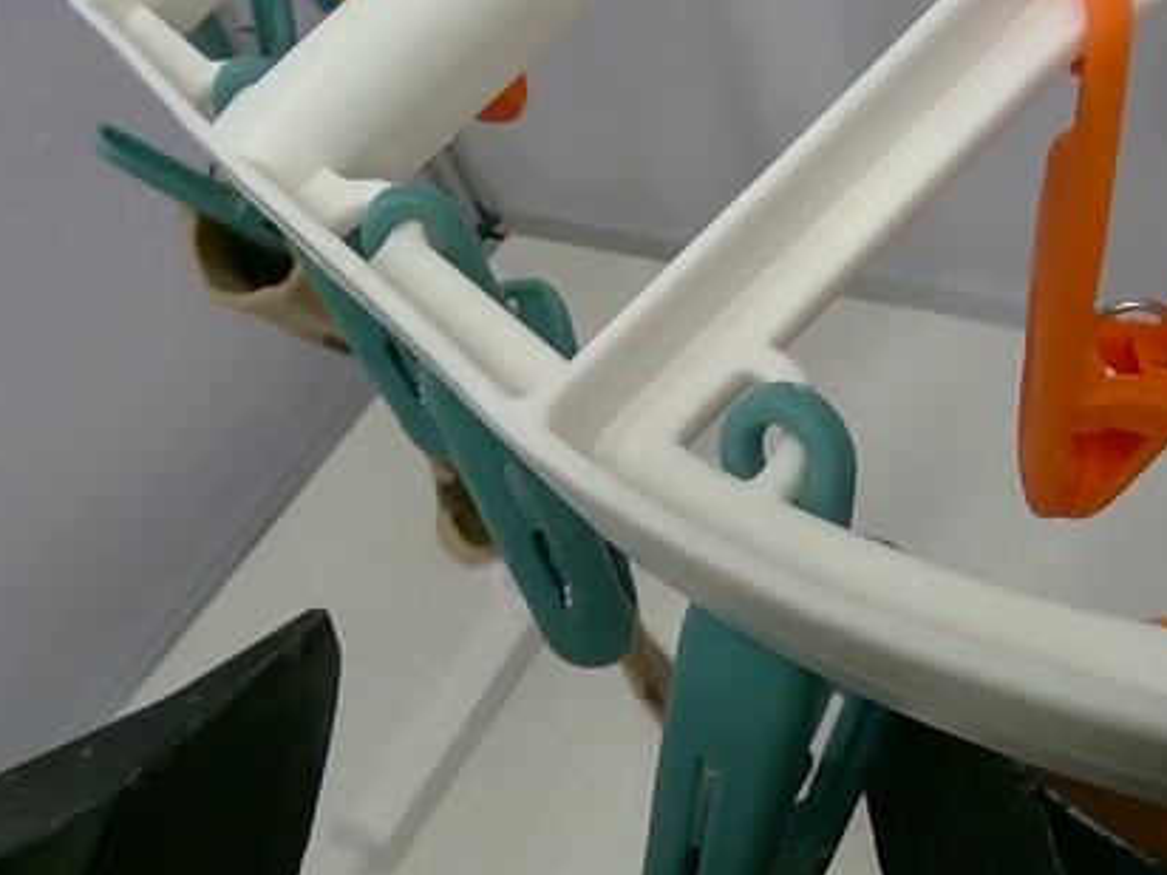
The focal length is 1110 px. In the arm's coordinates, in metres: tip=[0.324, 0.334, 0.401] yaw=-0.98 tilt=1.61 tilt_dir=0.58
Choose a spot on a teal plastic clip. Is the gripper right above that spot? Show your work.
Teal plastic clip: at (737, 771)
Spot straight below the gripper: (589, 632)
Error right in the image: about 0.022 m
Error up in the image: about -0.033 m
Image right, in the arm's axes = (cos(yaw), sin(yaw)) = (cos(-0.98), sin(-0.98)) = (0.557, -0.830)
Image up, in the arm's axes = (-sin(yaw), cos(yaw)) = (0.830, 0.557)
Move = error right * image right + error up * image up = 0.022 * (0.557, -0.830) + (-0.033) * (0.830, 0.557) = (-0.015, -0.037) m
Goal = tip + move = (0.324, 0.334) + (-0.015, -0.037) = (0.309, 0.297) m
Distance to move = sqrt((-0.015)^2 + (-0.037)^2) = 0.040 m
Lined up (within 0.02 m)? 0.040 >= 0.02, so no
